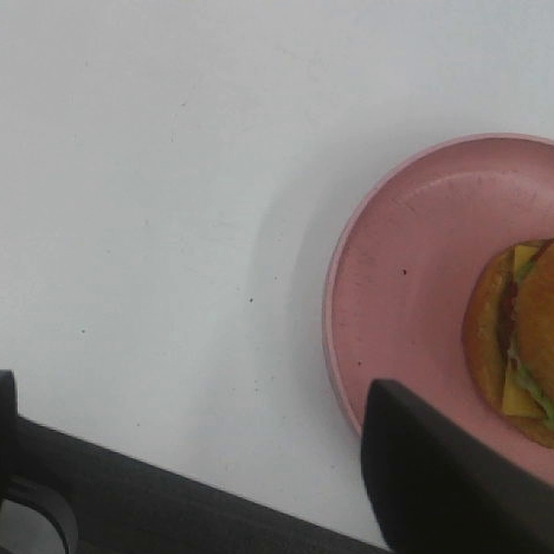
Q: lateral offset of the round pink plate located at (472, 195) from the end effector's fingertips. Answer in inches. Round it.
right 6 in

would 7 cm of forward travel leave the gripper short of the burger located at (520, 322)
yes

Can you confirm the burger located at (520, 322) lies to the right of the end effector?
yes

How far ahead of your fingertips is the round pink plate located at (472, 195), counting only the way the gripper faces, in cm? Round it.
22 cm

